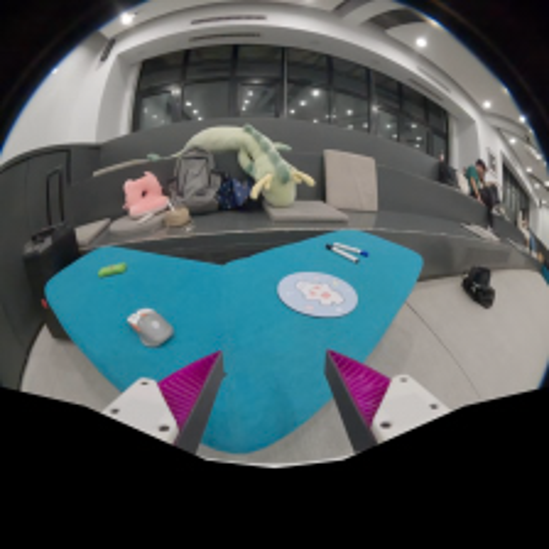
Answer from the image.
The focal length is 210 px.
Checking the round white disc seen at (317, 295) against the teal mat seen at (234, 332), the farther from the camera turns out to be the round white disc.
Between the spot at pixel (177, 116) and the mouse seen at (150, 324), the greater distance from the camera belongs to the spot at pixel (177, 116).
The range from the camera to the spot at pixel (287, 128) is 1.718 metres.
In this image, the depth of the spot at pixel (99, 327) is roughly 0.364 metres.
